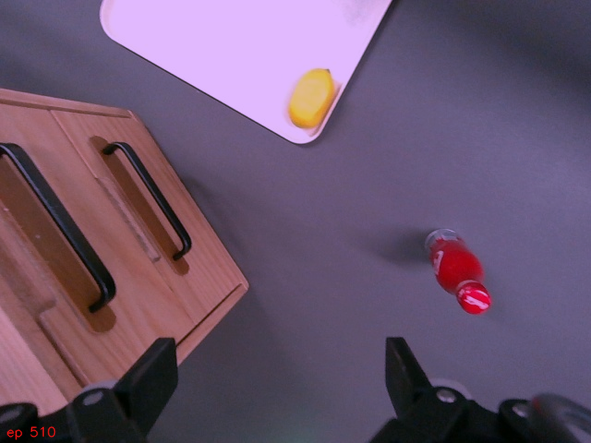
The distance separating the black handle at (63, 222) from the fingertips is 25.0cm.
